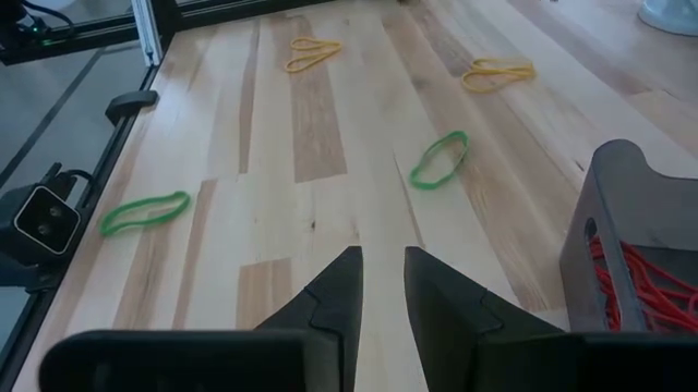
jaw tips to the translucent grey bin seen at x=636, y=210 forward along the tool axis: 10 cm.
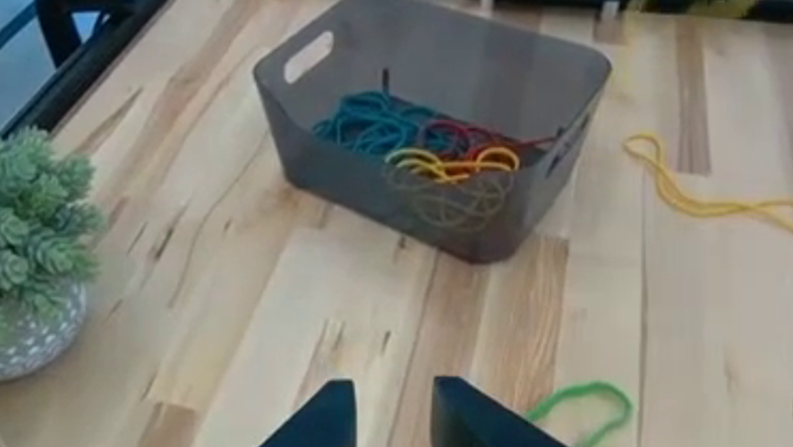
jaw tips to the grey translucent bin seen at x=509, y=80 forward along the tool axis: 40 cm.
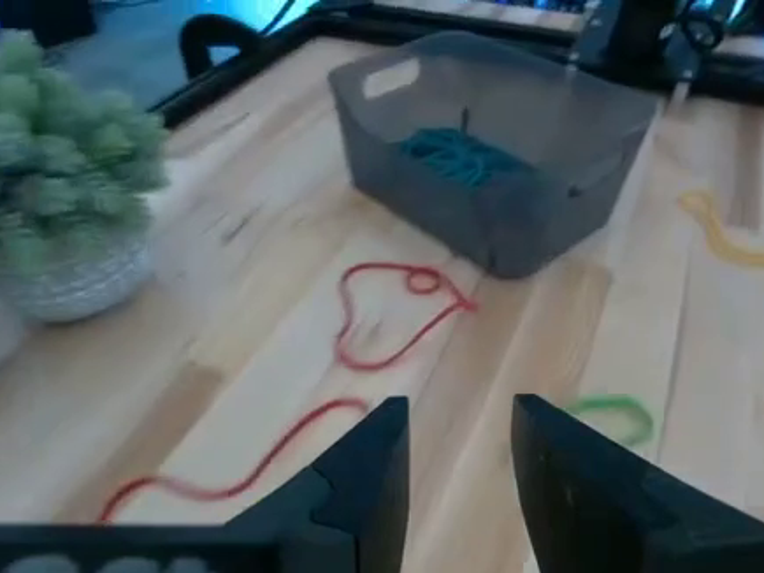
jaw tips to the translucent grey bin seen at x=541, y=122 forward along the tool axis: 37 cm.
